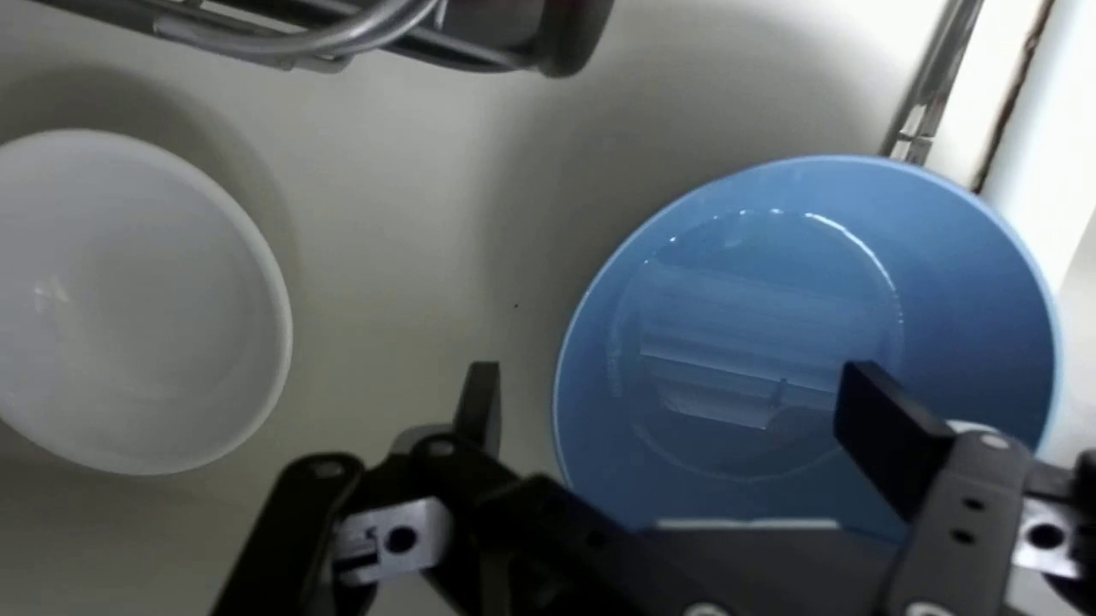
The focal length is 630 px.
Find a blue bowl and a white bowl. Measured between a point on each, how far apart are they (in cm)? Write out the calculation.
Blue bowl: pixel (746, 299), depth ~ 26.2 cm
White bowl: pixel (145, 299), depth ~ 25.8 cm
Gap in the image plane ~ 24.8 cm
Depth gap = 26.2 - 25.8 = 0.4 cm
Straight-line distance = sqrt(gap in the image plane**2 + depth gap**2) = sqrt(24.8**2 + 0.4**2) = 24.8 cm
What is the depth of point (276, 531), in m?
0.09
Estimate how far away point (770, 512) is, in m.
0.27
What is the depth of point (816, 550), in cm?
9.1
